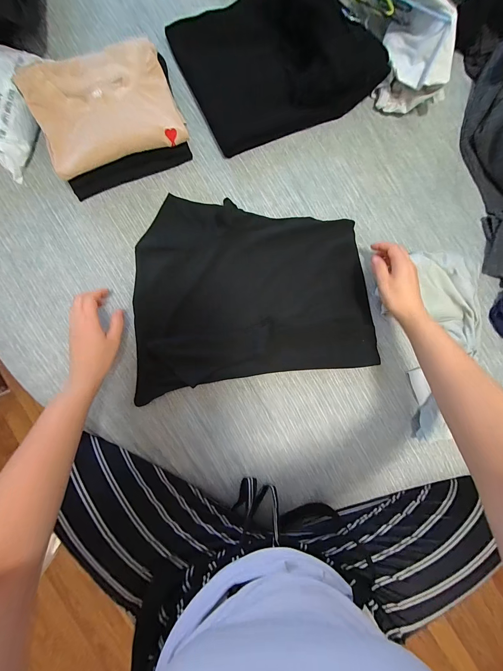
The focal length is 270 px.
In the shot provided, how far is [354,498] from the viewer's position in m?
0.517

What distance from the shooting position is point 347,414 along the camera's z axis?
501 millimetres

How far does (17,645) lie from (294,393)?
417 mm

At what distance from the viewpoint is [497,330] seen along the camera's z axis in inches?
20.46

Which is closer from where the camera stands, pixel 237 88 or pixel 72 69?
pixel 72 69

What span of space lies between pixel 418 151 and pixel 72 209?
656 millimetres

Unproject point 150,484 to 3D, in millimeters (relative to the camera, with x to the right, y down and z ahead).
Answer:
(-173, 256, 472)

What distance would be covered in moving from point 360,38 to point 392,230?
0.959 feet

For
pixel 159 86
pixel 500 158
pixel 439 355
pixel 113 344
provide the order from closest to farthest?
pixel 439 355 < pixel 113 344 < pixel 159 86 < pixel 500 158

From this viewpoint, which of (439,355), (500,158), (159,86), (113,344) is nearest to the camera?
(439,355)

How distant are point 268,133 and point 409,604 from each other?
0.819m

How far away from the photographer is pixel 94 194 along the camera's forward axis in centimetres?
48.8

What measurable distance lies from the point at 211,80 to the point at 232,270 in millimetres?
363

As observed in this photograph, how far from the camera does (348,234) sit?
50.6 centimetres

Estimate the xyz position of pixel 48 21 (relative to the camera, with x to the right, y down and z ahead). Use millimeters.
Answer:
(-380, -587, 513)

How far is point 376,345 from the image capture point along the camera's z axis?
0.507m

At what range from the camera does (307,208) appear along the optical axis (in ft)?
1.681

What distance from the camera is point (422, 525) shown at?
45.9cm

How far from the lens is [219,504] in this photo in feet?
1.630

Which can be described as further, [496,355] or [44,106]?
[496,355]

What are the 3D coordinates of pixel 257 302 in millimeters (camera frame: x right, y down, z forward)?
(11, -61, 502)

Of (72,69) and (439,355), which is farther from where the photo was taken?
(72,69)

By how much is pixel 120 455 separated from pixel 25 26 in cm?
72.1
